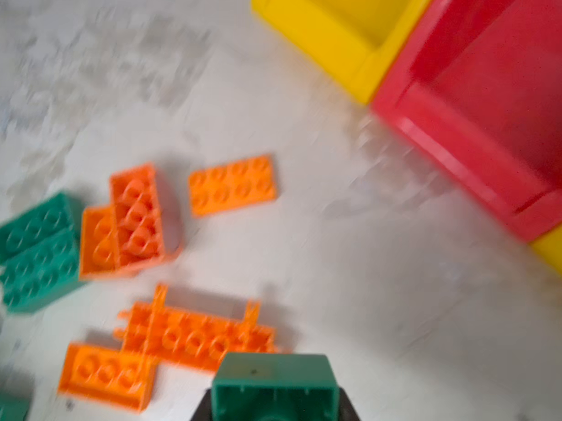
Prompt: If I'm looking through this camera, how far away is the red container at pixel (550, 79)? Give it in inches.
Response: Relative to the camera, the red container at pixel (550, 79) sits at a depth of 8.4 in.

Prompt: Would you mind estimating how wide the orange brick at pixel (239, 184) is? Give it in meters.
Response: The orange brick at pixel (239, 184) is approximately 0.032 m in width.

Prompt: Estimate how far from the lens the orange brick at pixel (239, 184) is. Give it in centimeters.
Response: The depth of the orange brick at pixel (239, 184) is 22.4 cm.

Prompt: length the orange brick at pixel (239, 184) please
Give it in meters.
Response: Taking its longest dimension, the orange brick at pixel (239, 184) measures about 0.062 m.

